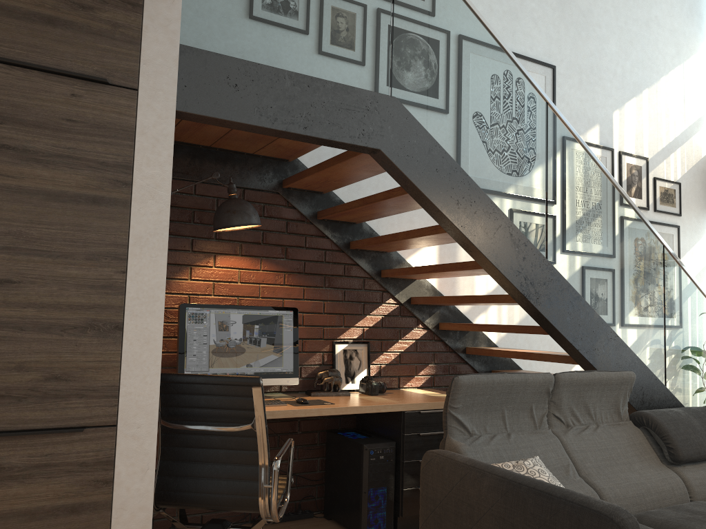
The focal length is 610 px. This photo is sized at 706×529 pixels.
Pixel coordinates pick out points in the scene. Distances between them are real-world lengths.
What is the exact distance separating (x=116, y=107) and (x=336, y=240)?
209cm

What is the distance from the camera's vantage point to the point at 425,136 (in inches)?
116

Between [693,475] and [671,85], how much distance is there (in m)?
4.26

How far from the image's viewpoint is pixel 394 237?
142 inches

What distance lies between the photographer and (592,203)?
11.8ft

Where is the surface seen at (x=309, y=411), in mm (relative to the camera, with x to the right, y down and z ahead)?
(-230, 773, 3211)

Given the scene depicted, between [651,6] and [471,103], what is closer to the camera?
[471,103]

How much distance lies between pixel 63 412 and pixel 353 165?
1882 millimetres

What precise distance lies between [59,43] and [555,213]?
8.43ft

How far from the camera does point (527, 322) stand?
4.86 m

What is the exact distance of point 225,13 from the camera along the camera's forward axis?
252 centimetres

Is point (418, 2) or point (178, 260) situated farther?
point (178, 260)

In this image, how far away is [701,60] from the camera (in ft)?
20.7

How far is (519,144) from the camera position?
10.9 ft

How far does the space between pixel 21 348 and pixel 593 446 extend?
262 cm

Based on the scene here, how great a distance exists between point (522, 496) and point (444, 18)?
228 centimetres

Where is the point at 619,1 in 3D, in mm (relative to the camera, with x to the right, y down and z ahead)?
(2480, -2455, 5691)

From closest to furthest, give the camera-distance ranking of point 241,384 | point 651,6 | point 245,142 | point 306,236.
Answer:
point 241,384 → point 245,142 → point 306,236 → point 651,6

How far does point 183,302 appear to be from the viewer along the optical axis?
139 inches

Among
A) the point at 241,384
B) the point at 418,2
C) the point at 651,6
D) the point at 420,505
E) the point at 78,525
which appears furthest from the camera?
the point at 651,6

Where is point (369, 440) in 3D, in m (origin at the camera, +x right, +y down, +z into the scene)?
(0.10, 1.02, 3.54)

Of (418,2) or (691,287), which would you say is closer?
(418,2)

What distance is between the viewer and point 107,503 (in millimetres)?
2001
